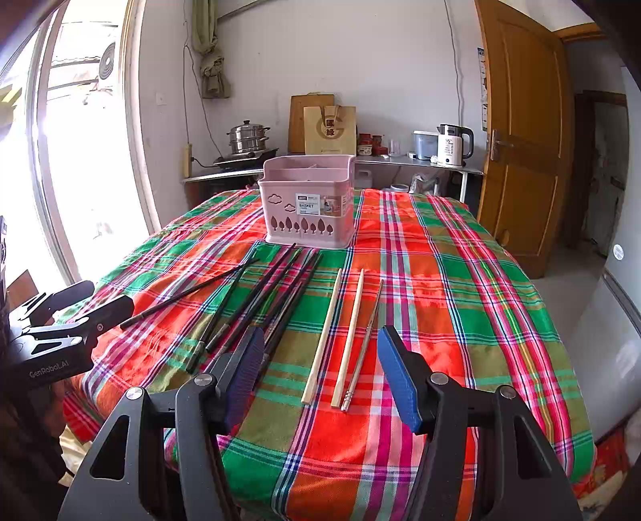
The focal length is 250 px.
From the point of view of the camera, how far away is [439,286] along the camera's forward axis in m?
0.292

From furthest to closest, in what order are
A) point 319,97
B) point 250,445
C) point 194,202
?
point 194,202, point 319,97, point 250,445

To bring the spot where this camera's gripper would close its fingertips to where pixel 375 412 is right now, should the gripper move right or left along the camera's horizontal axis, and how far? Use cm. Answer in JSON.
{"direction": "right", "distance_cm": 4.3}

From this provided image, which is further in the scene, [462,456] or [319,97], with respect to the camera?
[319,97]

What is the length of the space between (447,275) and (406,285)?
7.0cm

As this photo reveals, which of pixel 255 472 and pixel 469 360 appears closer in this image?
pixel 255 472

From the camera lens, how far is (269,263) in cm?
36.6

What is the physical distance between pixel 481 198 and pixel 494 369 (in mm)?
1365

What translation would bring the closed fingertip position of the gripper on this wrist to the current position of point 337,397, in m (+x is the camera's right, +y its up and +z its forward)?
(0.014, -0.067, 0.049)

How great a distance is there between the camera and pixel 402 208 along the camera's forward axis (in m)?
0.566

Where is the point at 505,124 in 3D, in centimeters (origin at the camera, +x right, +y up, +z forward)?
(103.4, 80.0, 88.7)

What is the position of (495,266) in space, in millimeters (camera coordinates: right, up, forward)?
(279, 4, 316)

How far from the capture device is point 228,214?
0.572 metres

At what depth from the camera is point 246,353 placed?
0.300 feet

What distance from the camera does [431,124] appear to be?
1355 mm

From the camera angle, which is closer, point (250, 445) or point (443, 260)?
point (250, 445)

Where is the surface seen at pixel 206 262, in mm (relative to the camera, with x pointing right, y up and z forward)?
(-182, 11, 374)

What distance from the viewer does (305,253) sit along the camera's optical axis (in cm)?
38.7

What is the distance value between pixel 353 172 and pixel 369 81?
4.845 ft

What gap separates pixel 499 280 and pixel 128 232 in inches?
78.19

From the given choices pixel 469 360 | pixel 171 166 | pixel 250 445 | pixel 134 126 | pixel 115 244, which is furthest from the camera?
pixel 115 244

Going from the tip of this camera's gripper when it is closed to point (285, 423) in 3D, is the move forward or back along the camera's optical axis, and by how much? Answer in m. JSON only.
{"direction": "forward", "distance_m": 0.033}

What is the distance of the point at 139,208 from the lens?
1.206 metres

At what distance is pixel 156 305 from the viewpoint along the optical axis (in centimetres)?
27.7

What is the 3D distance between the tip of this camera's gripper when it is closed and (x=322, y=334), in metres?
0.116

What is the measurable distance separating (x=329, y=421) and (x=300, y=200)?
1.006 ft

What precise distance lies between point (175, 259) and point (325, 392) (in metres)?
0.354
